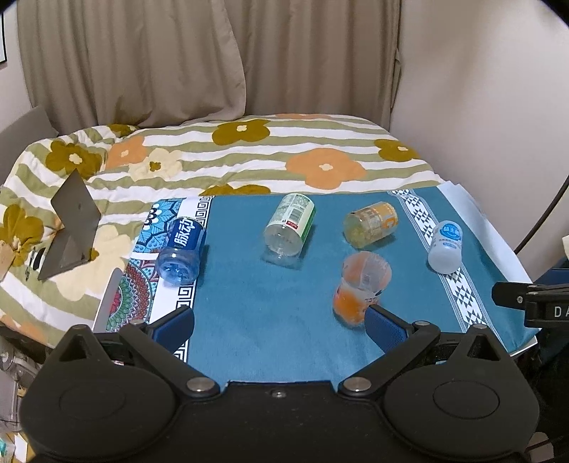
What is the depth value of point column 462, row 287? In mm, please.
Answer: 368mm
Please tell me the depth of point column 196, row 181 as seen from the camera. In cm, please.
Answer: 90.9cm
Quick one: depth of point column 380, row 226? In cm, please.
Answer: 39.8cm
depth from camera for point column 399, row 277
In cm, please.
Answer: 38.8cm
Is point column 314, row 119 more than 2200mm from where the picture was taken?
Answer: no
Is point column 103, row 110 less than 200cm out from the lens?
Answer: yes
